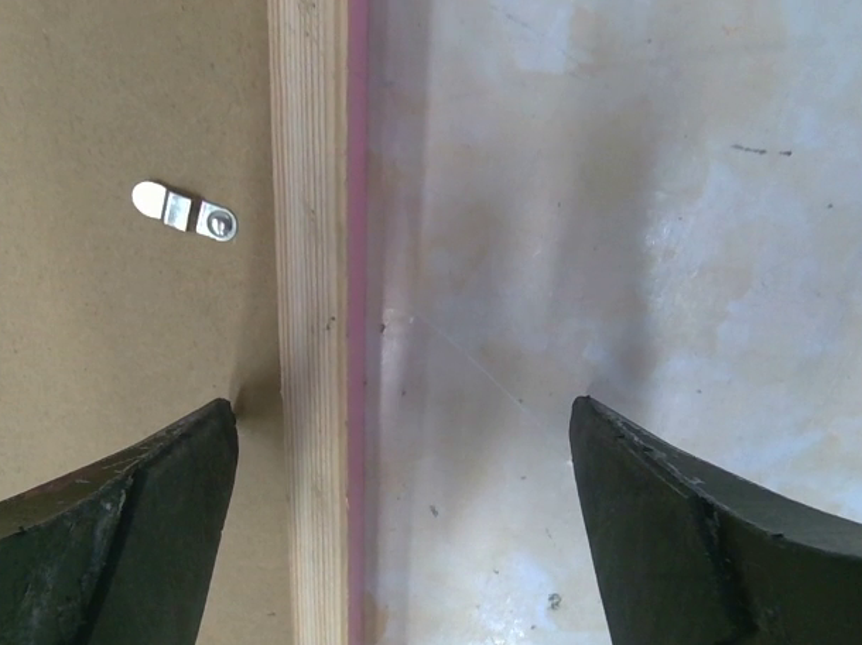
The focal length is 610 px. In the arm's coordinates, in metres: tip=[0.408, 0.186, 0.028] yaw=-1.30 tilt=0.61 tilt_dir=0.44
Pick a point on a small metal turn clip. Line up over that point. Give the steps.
Small metal turn clip: at (184, 212)
Going straight down, the gripper lands at: (408, 398)
Offset right in the picture ≈ -0.053 m
Offset up in the picture ≈ 0.047 m
Picture right, in the arm's axes = (cos(yaw), sin(yaw)) = (cos(-1.30), sin(-1.30)) = (0.267, -0.964)
Picture up, in the arm's axes = (-sin(yaw), cos(yaw)) = (0.964, 0.267)
Move = offset right × picture right + offset up × picture up = -0.053 × (0.267, -0.964) + 0.047 × (0.964, 0.267) = (0.031, 0.064) m
Target = tip + move = (0.408, 0.186) + (0.031, 0.064) = (0.439, 0.250) m
Length of the move = √(0.031² + 0.064²) = 0.071 m
Lined up to begin with (within 0.02 m)? 0.071 ≥ 0.02, so no
